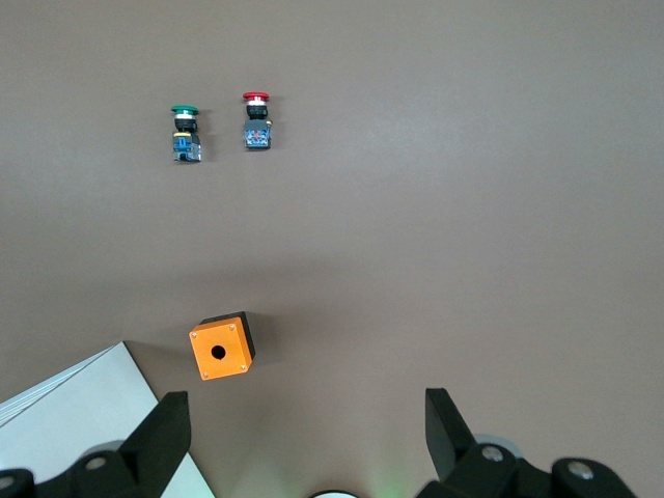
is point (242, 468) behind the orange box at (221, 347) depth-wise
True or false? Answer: True.
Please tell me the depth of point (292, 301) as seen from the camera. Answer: About 25.5 in.
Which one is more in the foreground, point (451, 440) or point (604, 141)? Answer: Point (451, 440).
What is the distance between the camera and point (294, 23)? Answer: About 23.0 in.
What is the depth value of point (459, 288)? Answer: About 25.2 in.
